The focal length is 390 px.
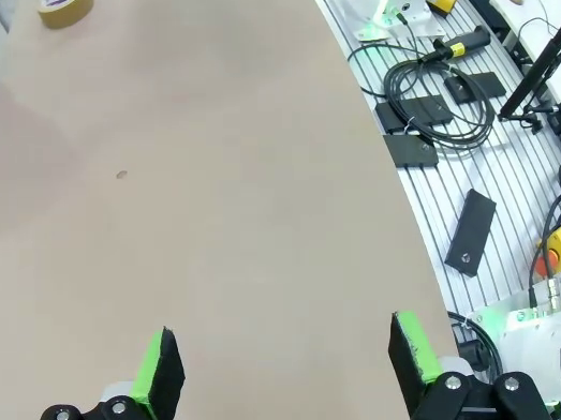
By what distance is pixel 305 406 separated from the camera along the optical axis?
391 millimetres

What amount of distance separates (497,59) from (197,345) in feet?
2.943

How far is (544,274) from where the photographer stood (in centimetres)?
57.6

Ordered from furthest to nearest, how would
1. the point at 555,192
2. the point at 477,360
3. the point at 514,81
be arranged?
the point at 514,81, the point at 555,192, the point at 477,360

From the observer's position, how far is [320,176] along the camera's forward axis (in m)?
0.492

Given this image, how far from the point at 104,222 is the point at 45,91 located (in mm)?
275

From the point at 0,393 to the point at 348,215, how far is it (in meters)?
0.506

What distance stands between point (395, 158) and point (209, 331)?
439 mm

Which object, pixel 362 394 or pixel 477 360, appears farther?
pixel 477 360

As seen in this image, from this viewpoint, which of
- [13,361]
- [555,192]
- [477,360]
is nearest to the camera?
[13,361]

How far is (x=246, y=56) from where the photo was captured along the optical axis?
1.854ft

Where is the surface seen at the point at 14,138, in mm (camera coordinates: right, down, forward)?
(-412, -114, 498)

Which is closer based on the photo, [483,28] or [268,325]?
[268,325]

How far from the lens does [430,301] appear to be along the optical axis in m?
0.439

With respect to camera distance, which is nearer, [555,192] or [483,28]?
[555,192]

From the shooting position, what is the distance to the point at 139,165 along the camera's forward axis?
1.602ft

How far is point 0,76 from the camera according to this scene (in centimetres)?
54.5

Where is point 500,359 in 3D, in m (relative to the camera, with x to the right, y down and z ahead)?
(0.348, 0.230, 0.509)

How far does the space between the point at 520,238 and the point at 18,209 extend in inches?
33.00

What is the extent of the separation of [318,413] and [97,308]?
0.933ft

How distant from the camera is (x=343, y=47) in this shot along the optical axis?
77.8cm

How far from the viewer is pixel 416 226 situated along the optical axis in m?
0.473

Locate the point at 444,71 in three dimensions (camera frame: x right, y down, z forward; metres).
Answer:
(0.358, -0.300, 0.755)
